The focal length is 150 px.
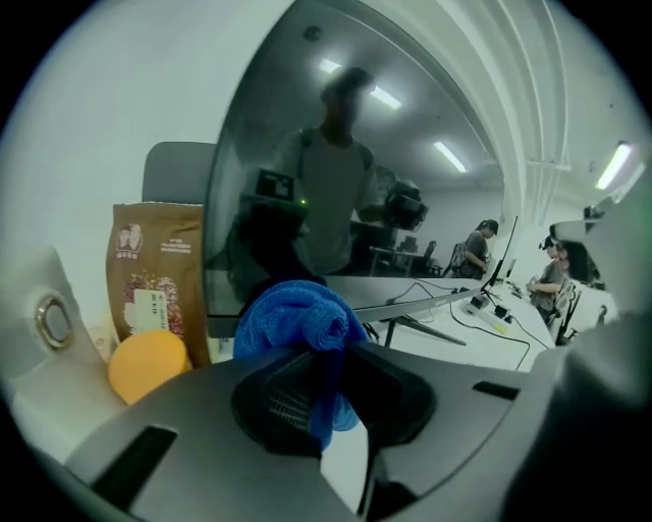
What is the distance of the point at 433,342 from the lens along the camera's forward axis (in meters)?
0.33

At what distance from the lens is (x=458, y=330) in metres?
0.36

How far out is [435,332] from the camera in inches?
12.72

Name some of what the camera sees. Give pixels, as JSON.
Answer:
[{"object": "wide dark computer monitor", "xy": [337, 134]}]
